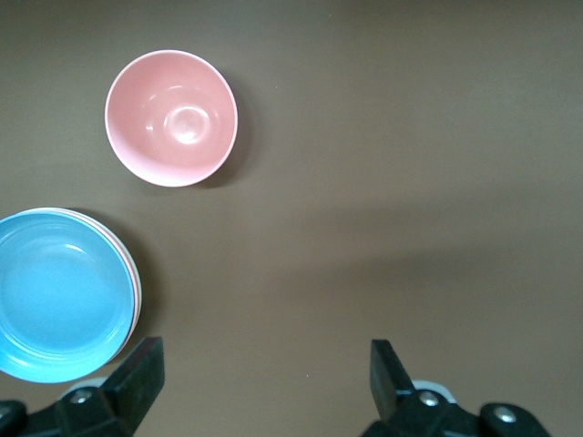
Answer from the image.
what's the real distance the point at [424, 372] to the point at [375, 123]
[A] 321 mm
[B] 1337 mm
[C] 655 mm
A
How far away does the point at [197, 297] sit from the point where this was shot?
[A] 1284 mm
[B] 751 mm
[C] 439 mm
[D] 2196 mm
C
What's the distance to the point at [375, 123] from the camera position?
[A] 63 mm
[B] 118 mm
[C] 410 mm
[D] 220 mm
C
